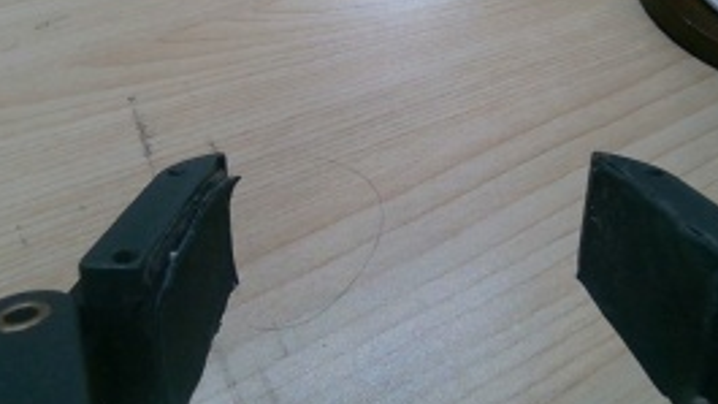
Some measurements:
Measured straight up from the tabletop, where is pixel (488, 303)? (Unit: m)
0.000 meters

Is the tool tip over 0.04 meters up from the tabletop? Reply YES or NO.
YES

